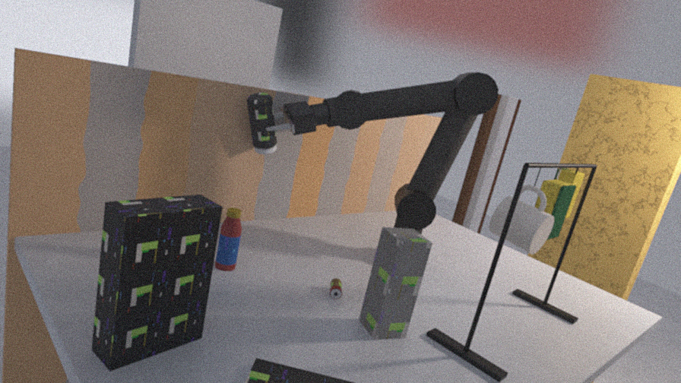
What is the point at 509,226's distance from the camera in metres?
0.84

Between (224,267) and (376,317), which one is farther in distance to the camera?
(224,267)

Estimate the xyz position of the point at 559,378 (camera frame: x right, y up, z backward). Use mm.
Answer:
(416, -355, -875)

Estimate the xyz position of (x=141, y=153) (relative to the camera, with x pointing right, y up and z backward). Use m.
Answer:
(-0.456, 0.088, -1.059)

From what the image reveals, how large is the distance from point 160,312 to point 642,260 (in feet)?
6.18

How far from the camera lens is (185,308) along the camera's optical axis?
2.321 ft

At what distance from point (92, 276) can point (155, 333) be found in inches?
10.74

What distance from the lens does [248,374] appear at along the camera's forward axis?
68.3cm

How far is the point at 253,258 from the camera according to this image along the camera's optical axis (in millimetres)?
1090

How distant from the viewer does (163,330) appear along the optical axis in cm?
68.9

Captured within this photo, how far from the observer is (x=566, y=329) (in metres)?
1.09

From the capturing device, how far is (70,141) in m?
0.95

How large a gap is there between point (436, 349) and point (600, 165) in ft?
4.55

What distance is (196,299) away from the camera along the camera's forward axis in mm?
719

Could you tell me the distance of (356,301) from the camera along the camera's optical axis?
1.00 metres

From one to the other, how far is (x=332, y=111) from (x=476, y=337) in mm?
650

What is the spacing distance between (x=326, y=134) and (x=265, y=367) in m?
0.84

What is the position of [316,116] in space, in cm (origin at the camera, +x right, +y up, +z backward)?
(-6.3, 19.7, -121.5)

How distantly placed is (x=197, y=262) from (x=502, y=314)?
2.440ft

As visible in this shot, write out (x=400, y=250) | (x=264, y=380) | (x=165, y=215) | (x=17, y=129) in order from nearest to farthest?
(x=165, y=215) < (x=264, y=380) < (x=400, y=250) < (x=17, y=129)

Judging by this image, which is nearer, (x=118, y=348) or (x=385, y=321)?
(x=118, y=348)

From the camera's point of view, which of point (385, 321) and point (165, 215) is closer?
point (165, 215)

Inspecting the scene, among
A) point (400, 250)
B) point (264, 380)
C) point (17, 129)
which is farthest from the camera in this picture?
point (17, 129)
